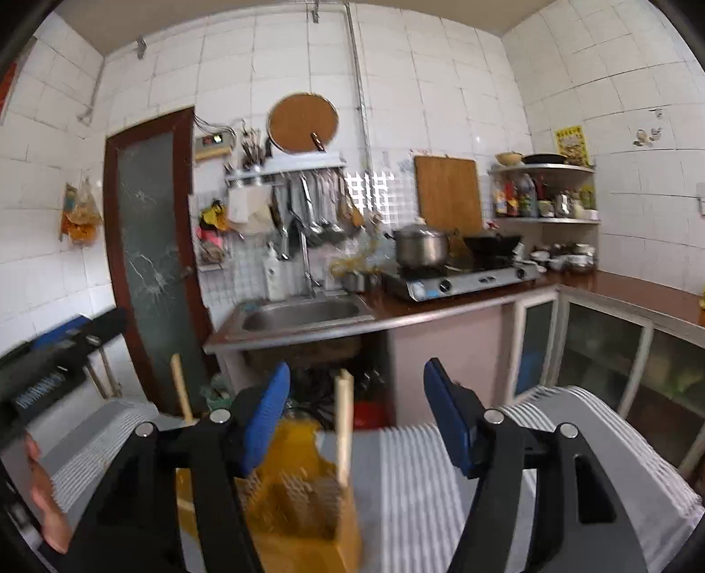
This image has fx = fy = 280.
**Question:** distance camera pixel <300, 360>
Measure in centimeters.
**Answer:** 93 cm

**Question:** I'd like the distance from the camera to pixel <432, 149>. Measure in centimeters.
**Answer:** 140 cm

**Question:** When you look at this picture and think about how far things are from the camera, which would you say is nearer, pixel <479, 466> or pixel <409, 164>?
**Answer:** pixel <479, 466>

**Question:** Camera-to-pixel <445, 203> range? Measure in centimeters.
**Answer:** 144 cm

**Question:** In this picture, how far from the camera is pixel <437, 199>? Measure in centimeters.
**Answer:** 143 cm

